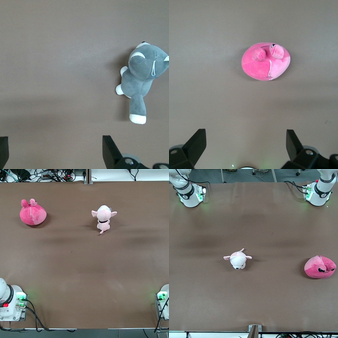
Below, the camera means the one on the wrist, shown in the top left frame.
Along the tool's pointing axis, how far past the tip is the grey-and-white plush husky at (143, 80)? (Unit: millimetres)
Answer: 353
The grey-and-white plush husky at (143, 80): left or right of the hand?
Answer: right
